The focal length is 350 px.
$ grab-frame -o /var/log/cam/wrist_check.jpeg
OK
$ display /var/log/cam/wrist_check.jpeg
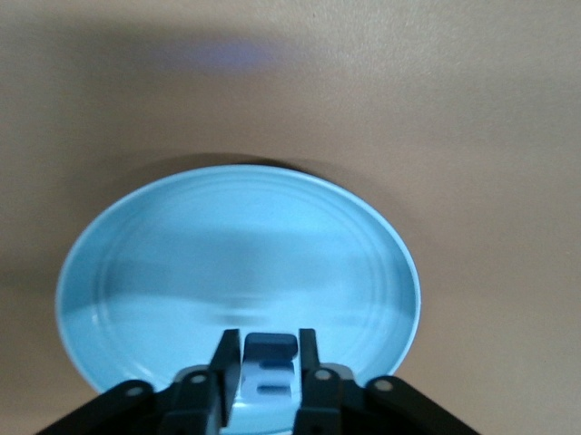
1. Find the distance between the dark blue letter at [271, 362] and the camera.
14.1 centimetres
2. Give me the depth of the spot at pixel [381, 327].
22.1 centimetres
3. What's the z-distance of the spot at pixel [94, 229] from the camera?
15.9 centimetres
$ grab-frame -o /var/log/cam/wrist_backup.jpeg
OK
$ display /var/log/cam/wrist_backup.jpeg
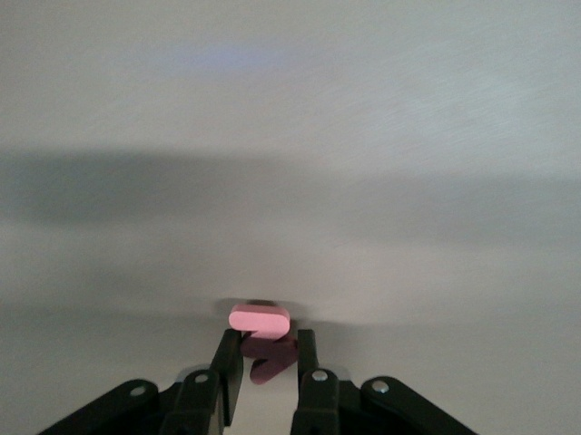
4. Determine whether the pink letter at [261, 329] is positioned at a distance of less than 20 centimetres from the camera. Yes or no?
yes
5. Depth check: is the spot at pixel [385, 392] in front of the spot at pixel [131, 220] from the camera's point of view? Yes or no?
yes
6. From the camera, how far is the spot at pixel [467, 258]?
16.2 centimetres
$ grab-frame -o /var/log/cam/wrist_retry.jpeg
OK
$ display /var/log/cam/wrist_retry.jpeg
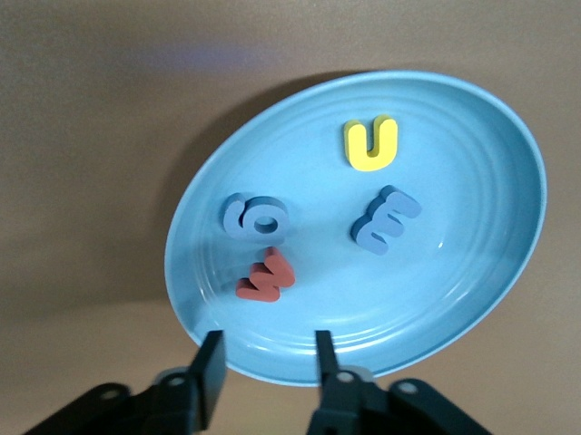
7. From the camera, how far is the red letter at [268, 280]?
19.3 centimetres
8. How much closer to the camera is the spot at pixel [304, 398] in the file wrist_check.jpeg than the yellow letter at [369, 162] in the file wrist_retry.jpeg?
6.0 centimetres
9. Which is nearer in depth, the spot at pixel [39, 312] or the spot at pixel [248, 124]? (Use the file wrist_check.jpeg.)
the spot at pixel [248, 124]
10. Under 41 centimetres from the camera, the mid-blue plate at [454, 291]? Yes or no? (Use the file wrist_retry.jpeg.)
yes
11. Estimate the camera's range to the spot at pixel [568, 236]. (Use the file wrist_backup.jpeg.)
16.0 centimetres
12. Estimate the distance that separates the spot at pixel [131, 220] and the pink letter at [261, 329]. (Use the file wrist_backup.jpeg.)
7.5 centimetres
